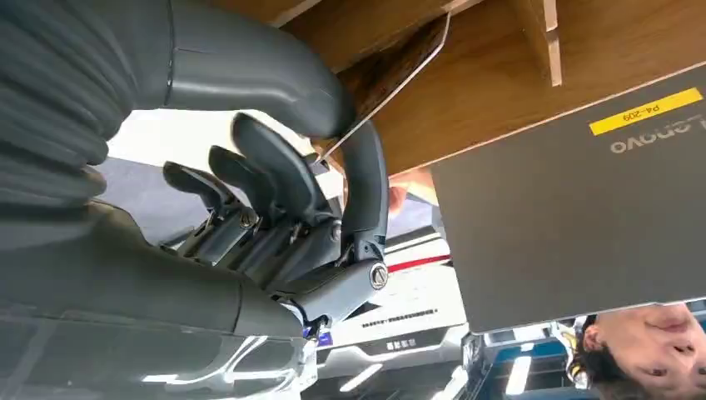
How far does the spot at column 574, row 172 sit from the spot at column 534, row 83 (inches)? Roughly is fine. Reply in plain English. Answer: Straight line: 7 inches.
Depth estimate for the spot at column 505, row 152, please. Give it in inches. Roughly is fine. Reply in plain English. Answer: Close to 13 inches.
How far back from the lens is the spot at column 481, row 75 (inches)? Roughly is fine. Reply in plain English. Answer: I'd say 6 inches.
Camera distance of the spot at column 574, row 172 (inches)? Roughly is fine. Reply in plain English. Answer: Close to 12 inches.
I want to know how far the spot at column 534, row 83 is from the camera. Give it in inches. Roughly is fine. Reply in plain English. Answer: 6 inches.
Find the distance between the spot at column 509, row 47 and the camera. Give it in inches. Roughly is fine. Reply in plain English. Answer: Around 6 inches.
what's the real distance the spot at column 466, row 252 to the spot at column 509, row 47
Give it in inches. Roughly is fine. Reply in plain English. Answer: Best guess: 8 inches.
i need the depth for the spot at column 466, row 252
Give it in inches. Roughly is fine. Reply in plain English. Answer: 13 inches from the camera.
